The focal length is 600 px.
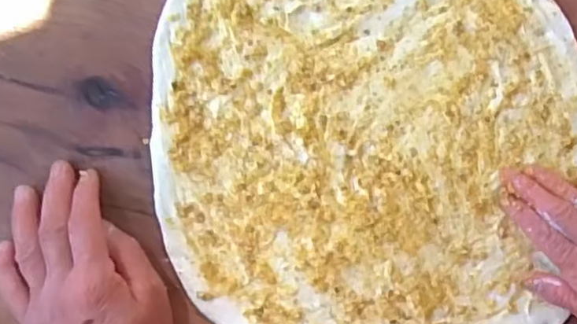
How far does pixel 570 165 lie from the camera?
406 mm

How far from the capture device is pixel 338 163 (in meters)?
0.417

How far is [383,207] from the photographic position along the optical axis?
414 millimetres

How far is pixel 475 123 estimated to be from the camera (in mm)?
411

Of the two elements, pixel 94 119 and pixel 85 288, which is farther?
pixel 94 119

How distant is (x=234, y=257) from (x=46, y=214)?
11.9cm

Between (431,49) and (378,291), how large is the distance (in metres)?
0.174

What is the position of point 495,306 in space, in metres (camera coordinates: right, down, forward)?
(0.148, 0.103, 0.412)

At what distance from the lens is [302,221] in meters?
0.419

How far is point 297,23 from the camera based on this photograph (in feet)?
1.375

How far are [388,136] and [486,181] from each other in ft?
0.252

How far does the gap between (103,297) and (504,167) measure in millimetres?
273

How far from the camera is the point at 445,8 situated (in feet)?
1.344

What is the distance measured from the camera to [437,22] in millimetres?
411

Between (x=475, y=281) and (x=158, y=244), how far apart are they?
0.221m

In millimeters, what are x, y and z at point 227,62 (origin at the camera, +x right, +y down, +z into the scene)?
(-39, -68, 422)

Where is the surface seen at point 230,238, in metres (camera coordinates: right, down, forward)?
(-0.036, 0.052, 0.422)

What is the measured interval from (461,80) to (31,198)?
296 millimetres

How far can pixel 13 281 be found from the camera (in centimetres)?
41.9
